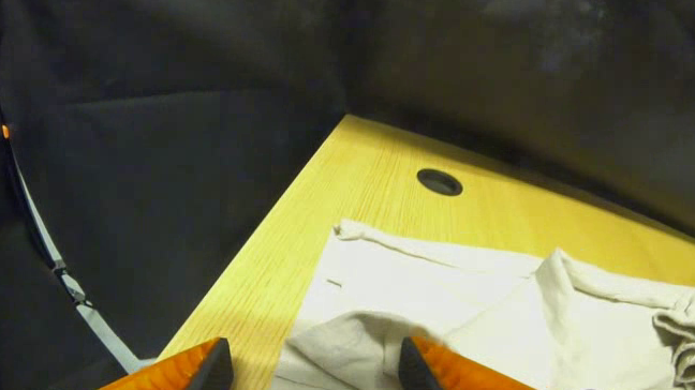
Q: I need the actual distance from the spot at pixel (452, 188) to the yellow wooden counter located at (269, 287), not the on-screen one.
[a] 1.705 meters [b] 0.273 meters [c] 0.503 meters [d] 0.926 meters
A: b
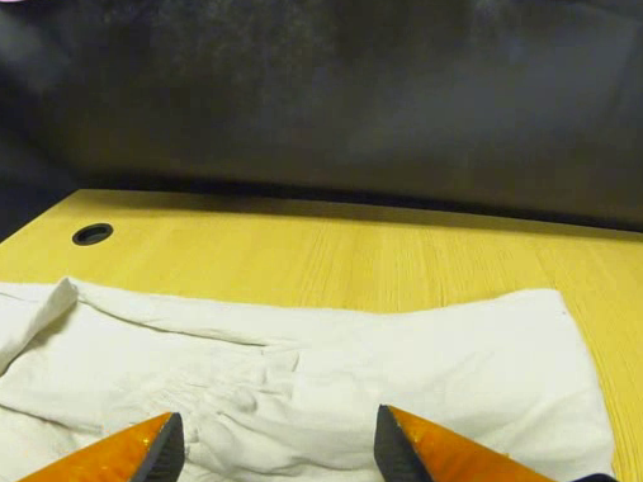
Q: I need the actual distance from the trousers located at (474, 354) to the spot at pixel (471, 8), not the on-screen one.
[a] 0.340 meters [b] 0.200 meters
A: a
